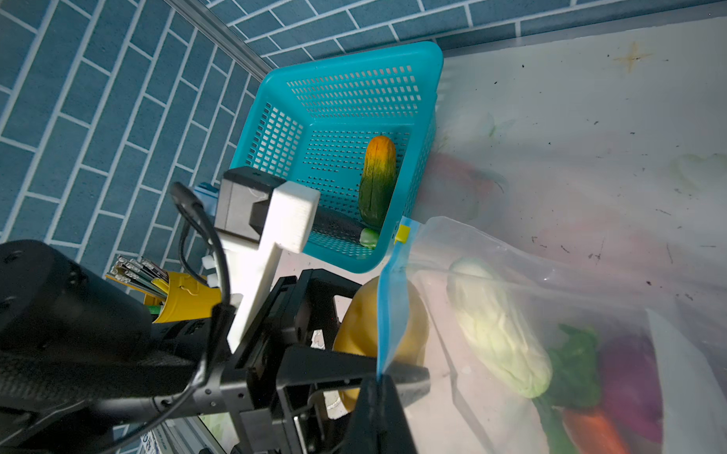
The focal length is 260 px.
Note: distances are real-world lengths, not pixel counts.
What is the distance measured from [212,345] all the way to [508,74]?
43.7cm

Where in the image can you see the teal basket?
(350, 61)

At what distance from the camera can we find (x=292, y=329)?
149 mm

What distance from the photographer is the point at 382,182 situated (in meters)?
0.348

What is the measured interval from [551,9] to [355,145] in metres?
0.318

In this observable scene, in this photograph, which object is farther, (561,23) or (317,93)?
(317,93)

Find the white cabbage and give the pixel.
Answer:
(497, 329)

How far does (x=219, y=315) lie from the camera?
0.143 meters

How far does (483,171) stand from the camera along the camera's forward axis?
347 mm

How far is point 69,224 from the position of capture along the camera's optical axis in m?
0.476

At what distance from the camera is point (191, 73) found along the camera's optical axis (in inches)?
22.90

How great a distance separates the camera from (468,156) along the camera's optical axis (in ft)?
1.193

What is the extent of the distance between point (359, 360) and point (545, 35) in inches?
17.68

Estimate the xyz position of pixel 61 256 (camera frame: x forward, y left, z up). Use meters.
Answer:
(0.112, 0.121, -0.011)

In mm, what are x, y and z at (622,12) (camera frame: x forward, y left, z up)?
(315, -311, 242)

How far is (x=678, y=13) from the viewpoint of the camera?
0.929 ft

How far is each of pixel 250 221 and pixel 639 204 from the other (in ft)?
1.160

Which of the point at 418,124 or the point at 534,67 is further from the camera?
the point at 534,67

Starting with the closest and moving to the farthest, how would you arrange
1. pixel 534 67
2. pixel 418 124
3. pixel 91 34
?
pixel 418 124
pixel 534 67
pixel 91 34
